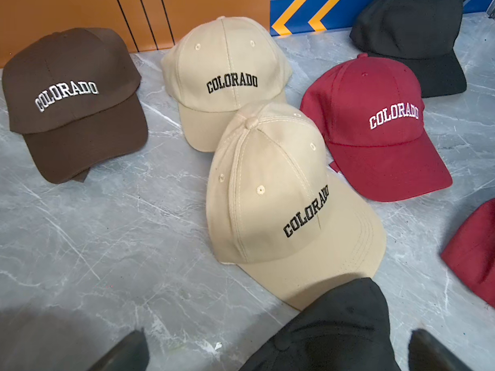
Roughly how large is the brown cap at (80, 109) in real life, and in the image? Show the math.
Actual size ~ 17.7 cm
Opposite edges: (41, 38), (107, 159)
Size in the image = sqrt((107 - 41)**2 + (159 - 38)**2) = 138 px
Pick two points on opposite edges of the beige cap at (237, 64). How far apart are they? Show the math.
Actual size ~ 18.5 cm
Opposite edges: (178, 107), (273, 40)
Size in the image = sqrt((273 - 178)**2 + (107 - 40)**2) = 116 px
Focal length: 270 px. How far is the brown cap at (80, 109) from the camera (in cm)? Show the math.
Depth = focal length * actual size / size in the image = 270 * 17.7 / 138 = 34.6 cm
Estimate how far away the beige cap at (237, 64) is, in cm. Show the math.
Depth = focal length * actual size / size in the image = 270 * 18.5 / 116 = 43.1 cm
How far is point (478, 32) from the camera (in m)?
0.618
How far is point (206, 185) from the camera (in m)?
0.385
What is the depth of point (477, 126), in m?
0.468
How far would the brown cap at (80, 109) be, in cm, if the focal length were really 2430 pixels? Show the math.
Depth = focal length * actual size / size in the image = 2430 * 17.7 / 138 = 311.7 cm
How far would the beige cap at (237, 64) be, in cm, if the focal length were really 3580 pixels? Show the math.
Depth = focal length * actual size / size in the image = 3580 * 18.5 / 116 = 570.9 cm
